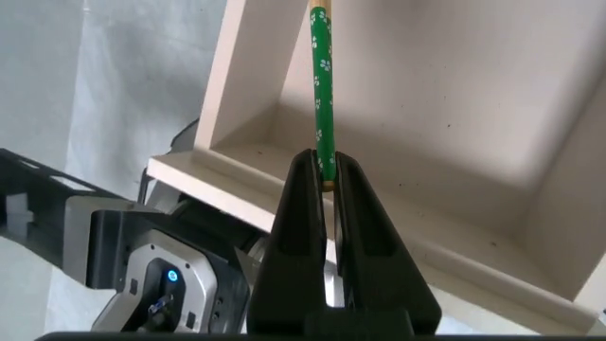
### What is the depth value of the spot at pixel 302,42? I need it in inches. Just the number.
15.7

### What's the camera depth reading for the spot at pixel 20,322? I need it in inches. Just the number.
51.3

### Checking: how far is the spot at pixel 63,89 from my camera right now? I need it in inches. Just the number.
40.2

